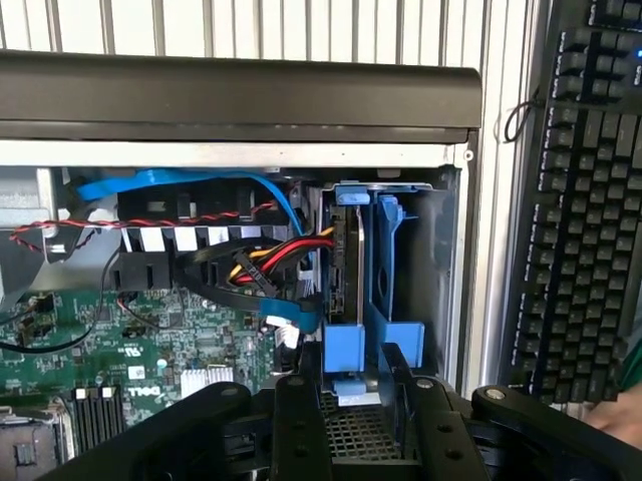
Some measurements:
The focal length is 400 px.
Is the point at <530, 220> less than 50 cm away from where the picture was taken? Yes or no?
yes
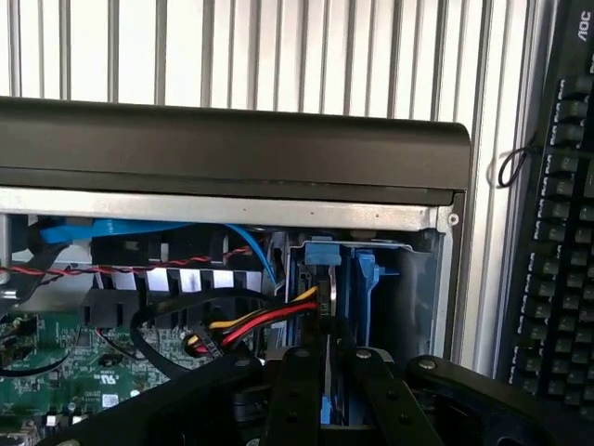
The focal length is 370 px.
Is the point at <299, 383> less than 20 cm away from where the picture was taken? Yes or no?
yes
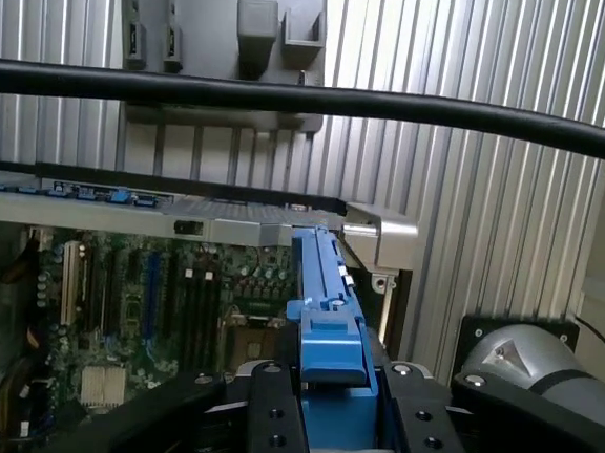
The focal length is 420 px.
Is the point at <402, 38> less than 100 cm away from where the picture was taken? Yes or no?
yes
